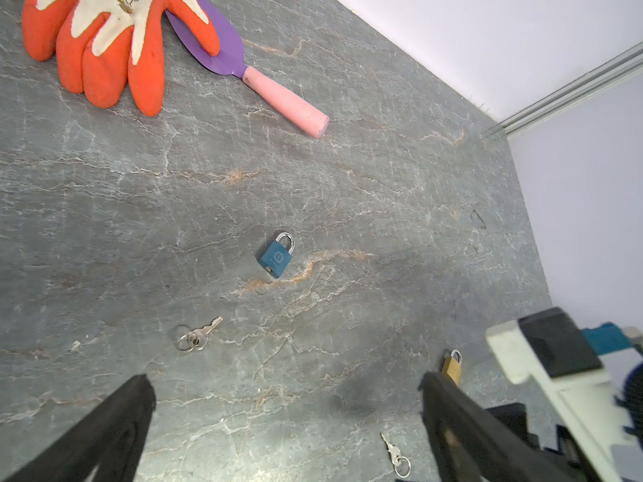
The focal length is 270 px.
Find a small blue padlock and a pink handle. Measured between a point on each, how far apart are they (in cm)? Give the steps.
Small blue padlock: pixel (274, 260), depth ≈ 25.1 cm
Pink handle: pixel (298, 111), depth ≈ 29.0 cm
Difference in the image plane ≈ 14.7 cm
Depth difference = 29.0 - 25.1 = 3.9 cm
Straight-line distance = √(difference in the image plane² + depth difference²) = √(14.7² + 3.9²) = 15.2 cm
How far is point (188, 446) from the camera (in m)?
0.19
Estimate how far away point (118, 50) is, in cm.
21.9
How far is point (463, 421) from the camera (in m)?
0.07
